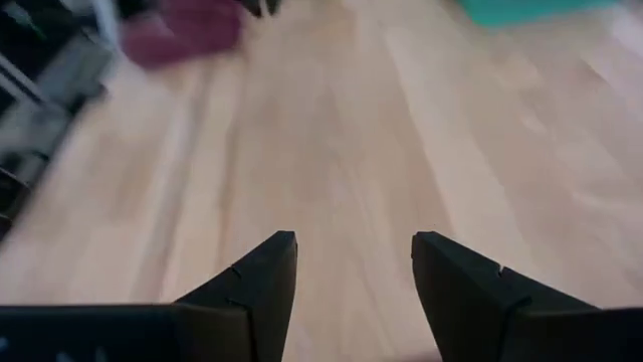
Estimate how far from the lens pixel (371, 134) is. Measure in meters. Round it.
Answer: About 0.33 m.
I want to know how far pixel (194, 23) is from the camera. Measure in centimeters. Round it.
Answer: About 47 cm.
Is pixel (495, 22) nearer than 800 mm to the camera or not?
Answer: Yes.
